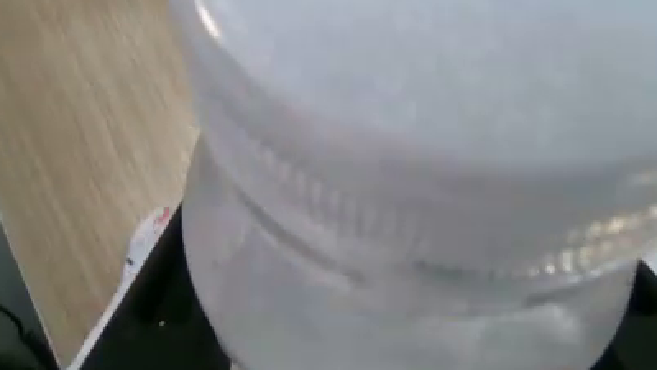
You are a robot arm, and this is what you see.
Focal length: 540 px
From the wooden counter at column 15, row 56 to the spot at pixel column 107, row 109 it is 2.9 inches.
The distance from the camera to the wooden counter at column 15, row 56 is 14.2 inches.
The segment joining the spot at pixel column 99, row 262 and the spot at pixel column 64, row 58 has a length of 5.8 inches.
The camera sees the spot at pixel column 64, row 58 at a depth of 14.4 inches.
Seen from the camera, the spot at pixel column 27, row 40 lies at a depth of 14.4 inches.
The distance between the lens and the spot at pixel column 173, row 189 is 13.4 inches.
